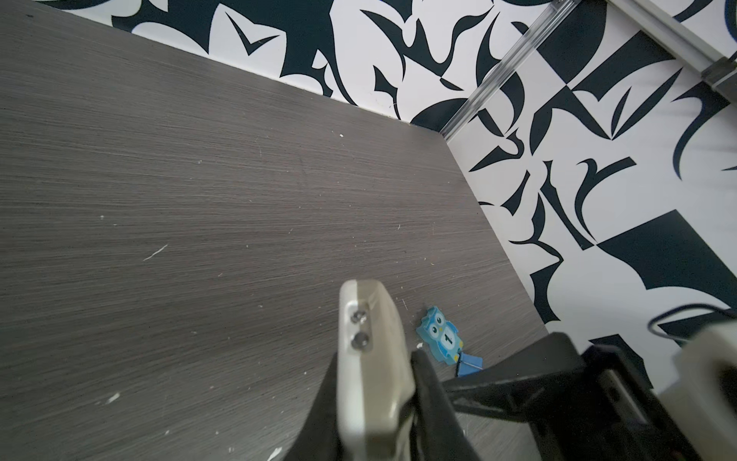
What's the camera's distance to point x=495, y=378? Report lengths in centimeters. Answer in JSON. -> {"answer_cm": 13.2}
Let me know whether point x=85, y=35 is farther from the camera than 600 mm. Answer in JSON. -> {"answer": false}
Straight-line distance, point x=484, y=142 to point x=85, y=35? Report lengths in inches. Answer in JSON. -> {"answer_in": 32.3}
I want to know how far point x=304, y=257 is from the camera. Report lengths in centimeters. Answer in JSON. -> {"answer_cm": 34.7}
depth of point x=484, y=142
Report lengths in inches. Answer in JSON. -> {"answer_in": 30.1}
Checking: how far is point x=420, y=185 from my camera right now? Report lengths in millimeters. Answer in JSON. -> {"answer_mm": 592}
